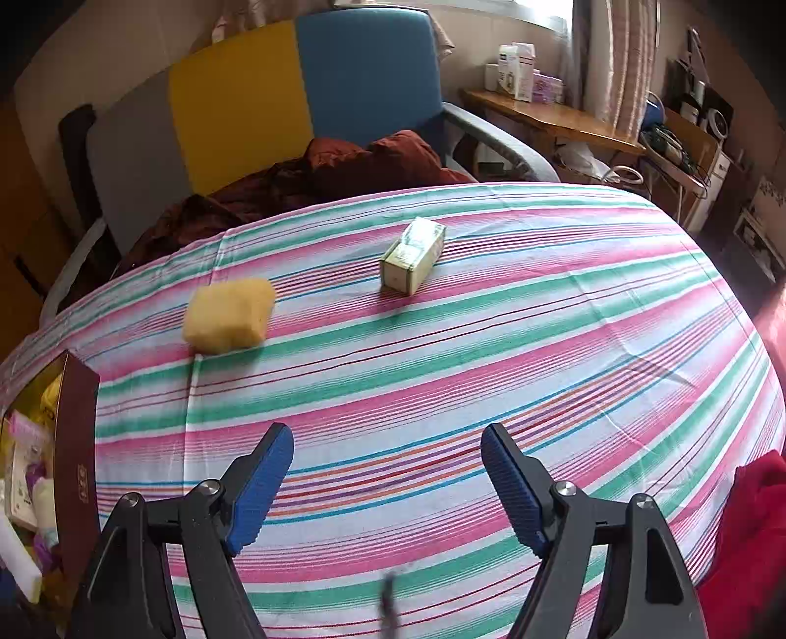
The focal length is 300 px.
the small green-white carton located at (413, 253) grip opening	4.1 centimetres
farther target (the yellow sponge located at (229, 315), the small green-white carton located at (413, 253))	the small green-white carton
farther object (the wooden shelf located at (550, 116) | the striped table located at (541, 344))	the wooden shelf
